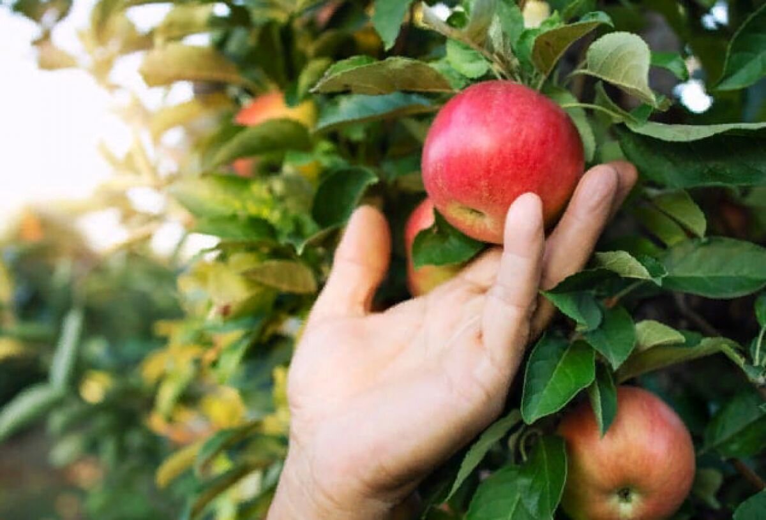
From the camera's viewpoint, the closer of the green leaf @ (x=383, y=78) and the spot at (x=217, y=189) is the green leaf @ (x=383, y=78).
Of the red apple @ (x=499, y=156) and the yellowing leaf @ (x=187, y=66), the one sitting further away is the yellowing leaf.
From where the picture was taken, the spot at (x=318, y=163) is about 690 mm away.
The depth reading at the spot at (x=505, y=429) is 567 mm.
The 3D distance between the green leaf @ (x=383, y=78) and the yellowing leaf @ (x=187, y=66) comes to 231 mm.
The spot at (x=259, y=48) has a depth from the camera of 721 mm.
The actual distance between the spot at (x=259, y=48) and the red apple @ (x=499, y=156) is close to 250 mm.
